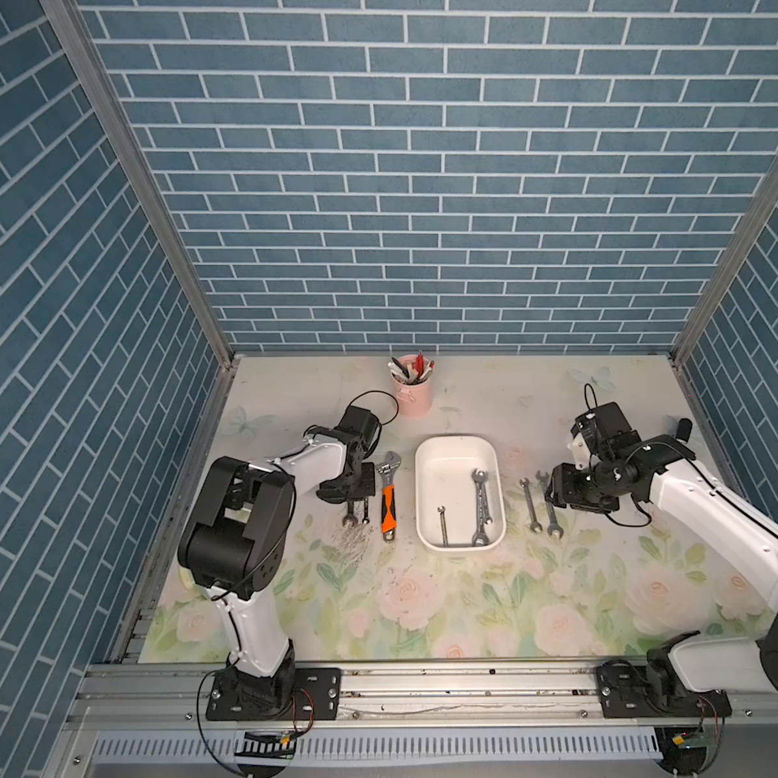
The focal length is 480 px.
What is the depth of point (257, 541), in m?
0.497
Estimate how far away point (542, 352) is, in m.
1.275
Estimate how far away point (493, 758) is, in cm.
70.2
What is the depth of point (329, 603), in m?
0.846
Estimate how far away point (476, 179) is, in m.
0.920
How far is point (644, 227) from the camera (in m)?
0.998
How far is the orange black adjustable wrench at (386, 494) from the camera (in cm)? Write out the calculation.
Edges: (384, 537), (389, 450)
True span ≈ 18.6 cm
Apparent span = √((389 - 384)² + (537 - 450)²) = 87 px
Distance from the camera = focal length × true span / apparent span = 480 × 18.6 / 87 = 102.6 cm
